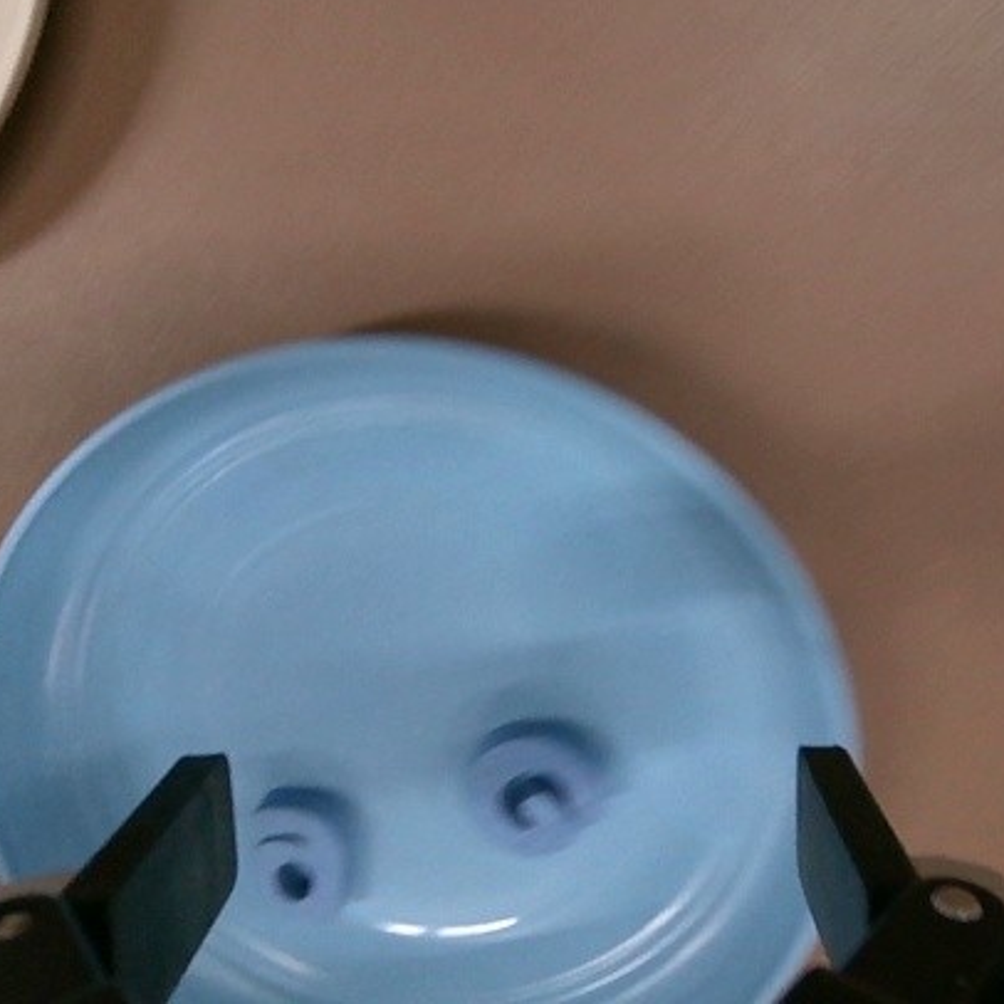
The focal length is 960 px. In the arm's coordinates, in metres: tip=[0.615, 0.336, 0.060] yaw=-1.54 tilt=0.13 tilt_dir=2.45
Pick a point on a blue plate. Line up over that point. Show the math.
Blue plate: pixel (508, 663)
Where the gripper would land: (551, 626)
Offset right in the picture ≈ -0.010 m
Offset up in the picture ≈ -0.010 m
Picture right, in the arm's axes = (cos(yaw), sin(yaw)) = (cos(-1.54), sin(-1.54)) = (0.031, -1.000)
Picture up, in the arm's axes = (-sin(yaw), cos(yaw)) = (1.000, 0.031)
Move = offset right * picture right + offset up * picture up = -0.010 * (0.031, -1.000) + (-0.010) * (1.000, 0.031) = (-0.010, 0.010) m
Target = tip + move = (0.615, 0.336) + (-0.010, 0.010) = (0.605, 0.346) m
Length of the move = sqrt((-0.010)^2 + 0.010^2) = 0.014 m
Lined up to begin with (within 0.02 m)? 0.014 < 0.02, so yes
